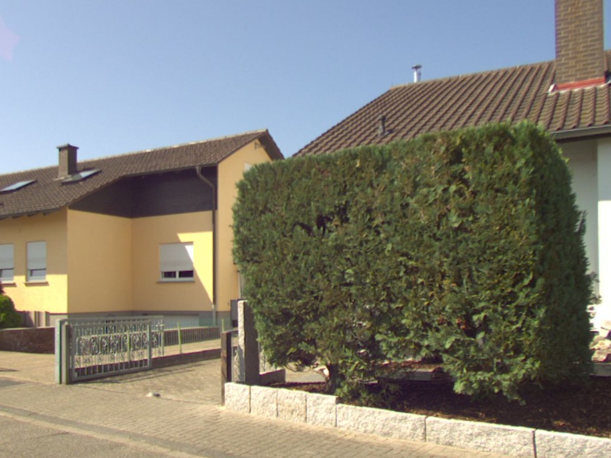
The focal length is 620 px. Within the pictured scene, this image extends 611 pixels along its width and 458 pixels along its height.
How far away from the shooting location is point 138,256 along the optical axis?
21.3 metres

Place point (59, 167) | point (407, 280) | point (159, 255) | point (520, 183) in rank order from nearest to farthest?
point (520, 183)
point (407, 280)
point (159, 255)
point (59, 167)

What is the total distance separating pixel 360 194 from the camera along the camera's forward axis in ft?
22.3

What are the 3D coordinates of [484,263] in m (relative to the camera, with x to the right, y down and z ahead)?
(1.61, 0.31, 5.93)

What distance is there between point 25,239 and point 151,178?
4.76 m

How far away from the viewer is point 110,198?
68.6ft

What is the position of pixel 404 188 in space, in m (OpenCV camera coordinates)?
(0.96, -0.38, 6.43)

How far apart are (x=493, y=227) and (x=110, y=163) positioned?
2072 centimetres

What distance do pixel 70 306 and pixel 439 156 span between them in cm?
1536

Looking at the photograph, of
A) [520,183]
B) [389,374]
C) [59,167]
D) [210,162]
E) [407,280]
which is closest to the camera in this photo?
[520,183]

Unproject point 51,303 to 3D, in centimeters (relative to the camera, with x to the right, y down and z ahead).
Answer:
(-806, 227, 1874)

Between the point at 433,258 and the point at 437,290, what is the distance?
33 centimetres

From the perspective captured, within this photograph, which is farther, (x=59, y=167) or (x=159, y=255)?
(x=59, y=167)

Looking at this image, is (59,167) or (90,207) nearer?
(90,207)

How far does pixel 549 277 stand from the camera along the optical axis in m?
5.67

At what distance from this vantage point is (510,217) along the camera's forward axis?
19.2ft

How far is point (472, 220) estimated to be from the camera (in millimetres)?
6069

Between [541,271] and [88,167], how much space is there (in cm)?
2213

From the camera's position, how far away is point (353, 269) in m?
6.59

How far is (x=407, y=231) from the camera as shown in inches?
251

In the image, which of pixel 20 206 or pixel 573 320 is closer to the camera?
pixel 573 320

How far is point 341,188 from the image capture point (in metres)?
6.86

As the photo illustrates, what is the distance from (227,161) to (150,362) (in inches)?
415
